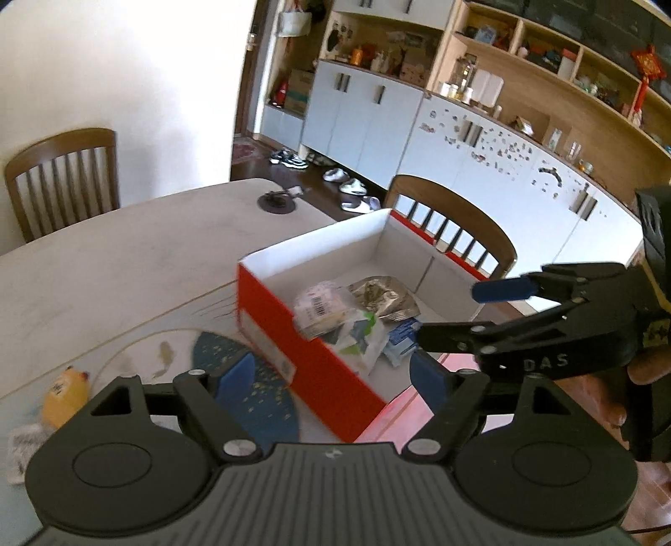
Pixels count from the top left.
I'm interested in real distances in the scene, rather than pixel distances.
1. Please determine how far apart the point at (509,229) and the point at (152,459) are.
The distance from the point at (509,229) to the point at (152,459) is 2.05 m.
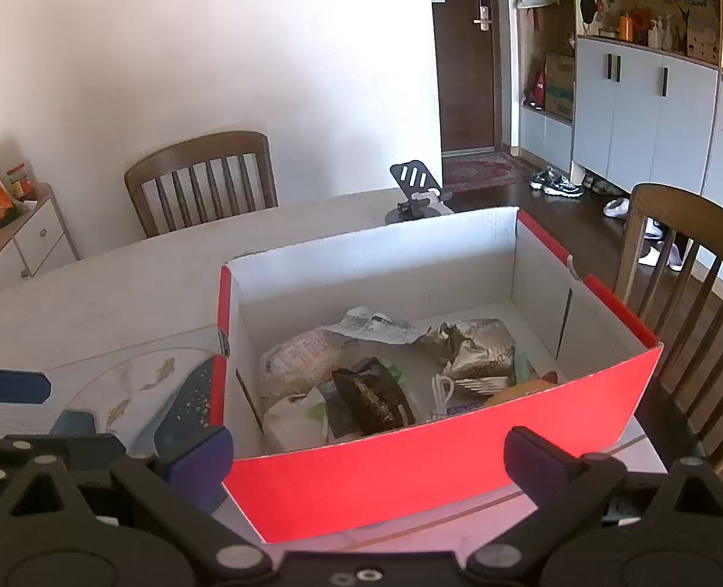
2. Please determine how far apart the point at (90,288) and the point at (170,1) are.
The distance from the point at (90,288) to the point at (170,1) is 0.91 m.
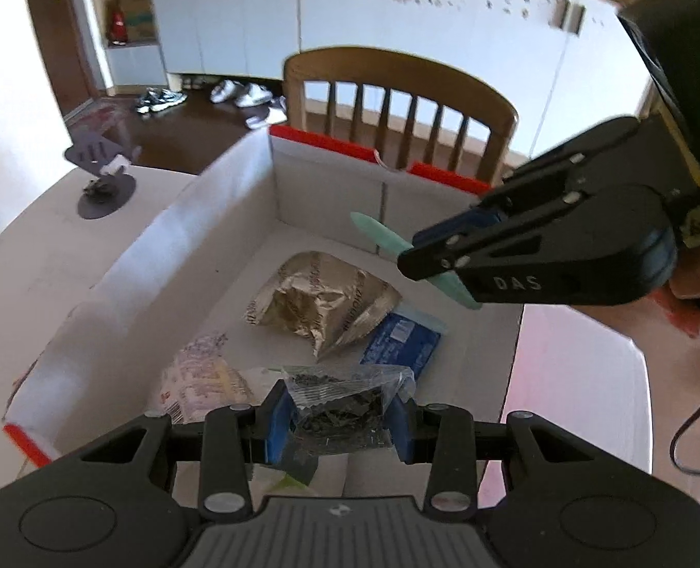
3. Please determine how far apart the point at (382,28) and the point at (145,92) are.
The distance from the point at (382,28) to the point at (145,92) is 1.63 m.
